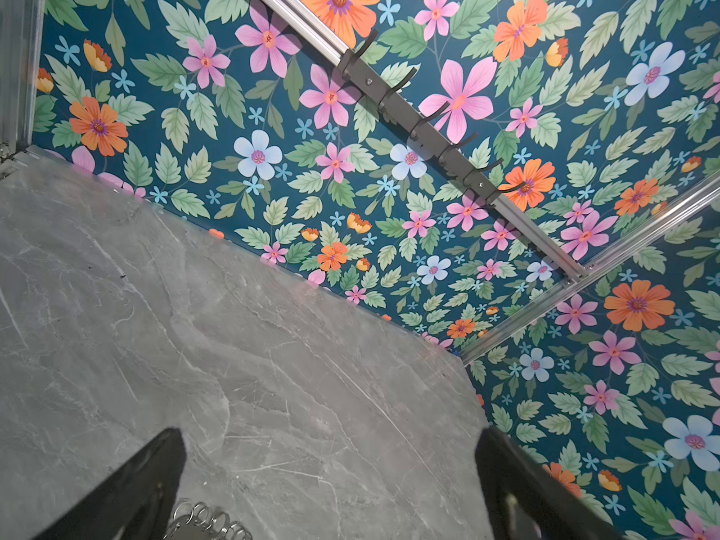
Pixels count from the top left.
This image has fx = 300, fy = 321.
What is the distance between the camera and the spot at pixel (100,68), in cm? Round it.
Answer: Approximately 43 centimeters.
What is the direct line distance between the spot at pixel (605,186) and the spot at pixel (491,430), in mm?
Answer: Approximately 826 millimeters.
